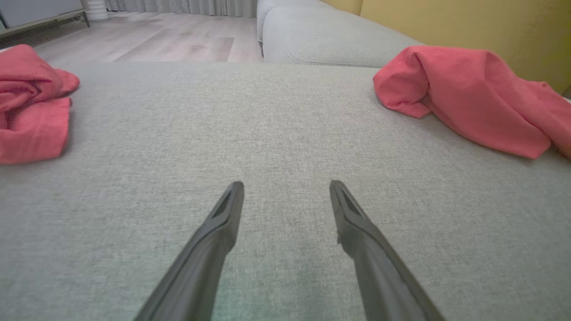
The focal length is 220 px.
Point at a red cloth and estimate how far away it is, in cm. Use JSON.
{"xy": [457, 83], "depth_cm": 18.8}
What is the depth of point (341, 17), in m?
0.985
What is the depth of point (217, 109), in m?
0.219
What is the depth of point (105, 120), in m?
0.196
